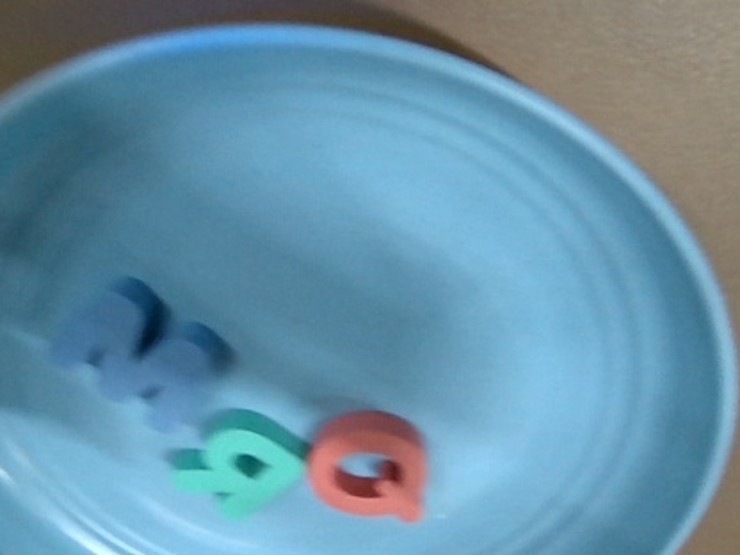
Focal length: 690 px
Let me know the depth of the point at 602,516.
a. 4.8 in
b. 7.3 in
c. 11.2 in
b
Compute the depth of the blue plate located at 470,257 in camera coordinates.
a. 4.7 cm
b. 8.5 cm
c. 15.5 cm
c
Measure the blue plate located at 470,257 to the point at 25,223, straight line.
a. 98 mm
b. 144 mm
a
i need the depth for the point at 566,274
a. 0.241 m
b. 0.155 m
b
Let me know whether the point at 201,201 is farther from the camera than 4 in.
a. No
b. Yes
b
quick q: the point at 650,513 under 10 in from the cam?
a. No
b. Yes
b
